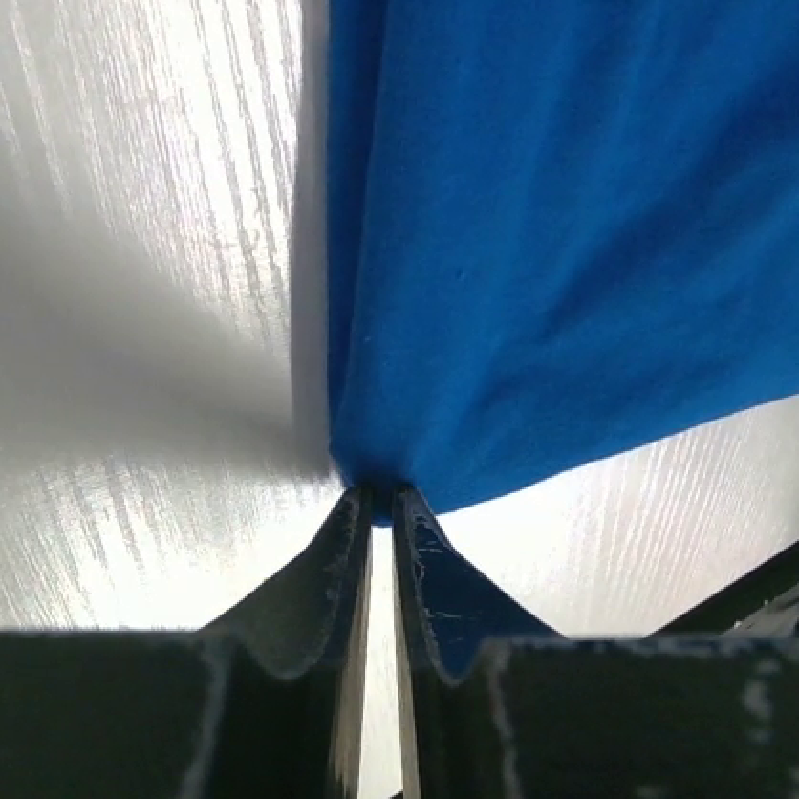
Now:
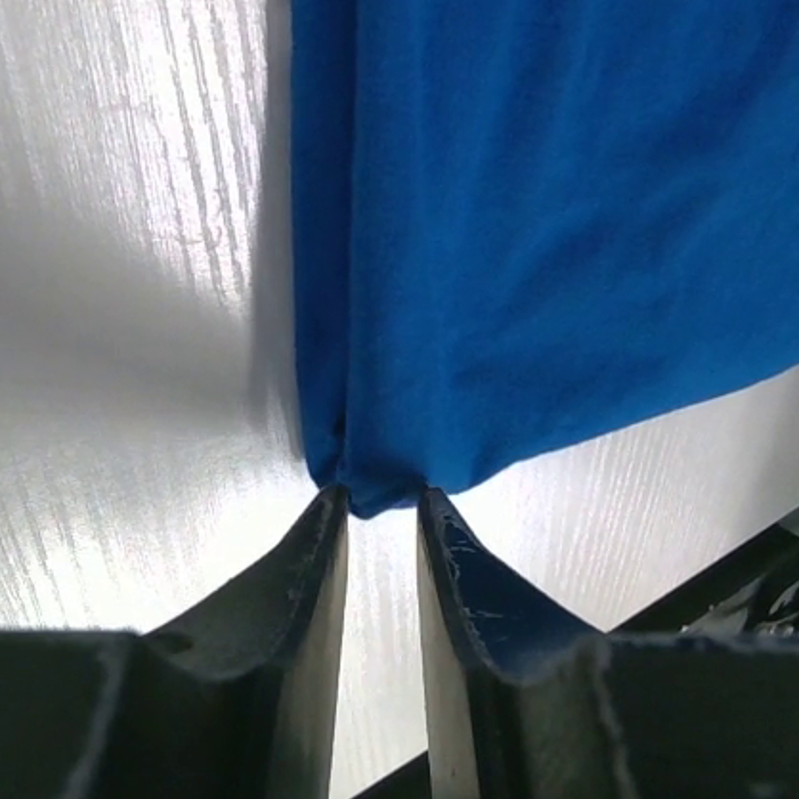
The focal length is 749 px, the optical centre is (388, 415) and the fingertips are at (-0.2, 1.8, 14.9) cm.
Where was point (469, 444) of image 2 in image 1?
[509, 452]
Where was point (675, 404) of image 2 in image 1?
[740, 405]
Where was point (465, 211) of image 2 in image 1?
[519, 208]
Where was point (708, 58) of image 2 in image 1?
[795, 27]
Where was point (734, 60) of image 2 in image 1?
out of view
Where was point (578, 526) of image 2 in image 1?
[631, 526]
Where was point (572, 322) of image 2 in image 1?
[634, 321]
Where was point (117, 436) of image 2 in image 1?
[149, 451]
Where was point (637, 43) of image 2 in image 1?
[717, 13]
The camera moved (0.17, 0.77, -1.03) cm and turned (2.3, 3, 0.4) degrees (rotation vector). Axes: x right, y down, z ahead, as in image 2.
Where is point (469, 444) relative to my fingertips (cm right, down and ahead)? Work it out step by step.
Match in image 1: (509, 452)
Lens distortion: small
Without the rotation = (509, 452) rotated by (-2.3, -3, -0.4) degrees = (470, 481)
Disparity in y = 481 − 444 = 37 px
Pixels from centre = 481 − 415 = 66 px
Depth = (focal length × move down − pixels from centre × move ahead) ÷ disparity = (749 × 0.77 − 66 × (-1.03)) ÷ 37 = (576.73 − (-67.98)) ÷ 37 = 644.71 ÷ 37 = 17.4 cm
Right of the camera = (x − centre x) × depth ÷ focal length = (469 − 388) × 17.4 ÷ 749 = 1.9 cm
Down from the camera = (y − centre y) × depth ÷ focal length = (444 − 415) × 17.4 ÷ 749 = 0.7 cm
Offset = (right, down, depth) − fingertips = (1.9, 0.7, 17.4) − (-0.2, 1.8, 14.9) = (2.1, -1.1, 2.5) cm
Between the fingers? no
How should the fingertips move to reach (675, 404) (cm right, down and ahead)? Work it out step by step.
Match in image 1: (740, 405)
Lens distortion: small
Without the rotation = (740, 405) rotated by (-2.3, -3, -0.4) degrees = (693, 433)
Disparity in y = 433 − 404 = 29 px
Pixels from centre = 433 − 415 = 18 px
Depth = (focal length × move down − pixels from centre × move ahead) ÷ disparity = (749 × 0.77 − 18 × (-1.03)) ÷ 29 = (576.73 − (-18.54)) ÷ 29 = 595.27 ÷ 29 = 20.5 cm
Right of the camera = (x − centre x) × depth ÷ focal length = (675 − 388) × 20.5 ÷ 749 = 7.9 cm
Down from the camera = (y − centre y) × depth ÷ focal length = (404 − 415) × 20.5 ÷ 749 = -0.3 cm
Offset = (right, down, depth) − fingertips = (7.9, -0.3, 20.5) − (-0.2, 1.8, 14.9) = (8.1, -2.1, 5.6) cm
Between the fingers? no
